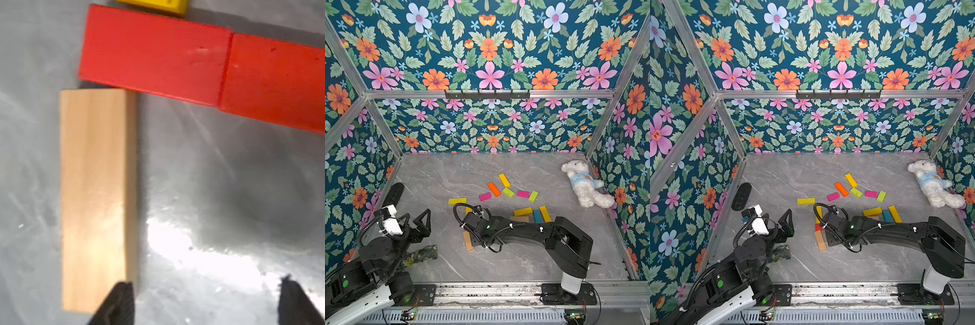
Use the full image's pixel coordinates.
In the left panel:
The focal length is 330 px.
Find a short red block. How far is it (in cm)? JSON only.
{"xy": [153, 53], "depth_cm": 13.1}
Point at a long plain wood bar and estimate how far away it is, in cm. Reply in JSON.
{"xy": [97, 196], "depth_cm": 13.8}
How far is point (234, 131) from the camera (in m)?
0.142
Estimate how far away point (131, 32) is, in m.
0.132
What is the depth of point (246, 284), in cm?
14.3
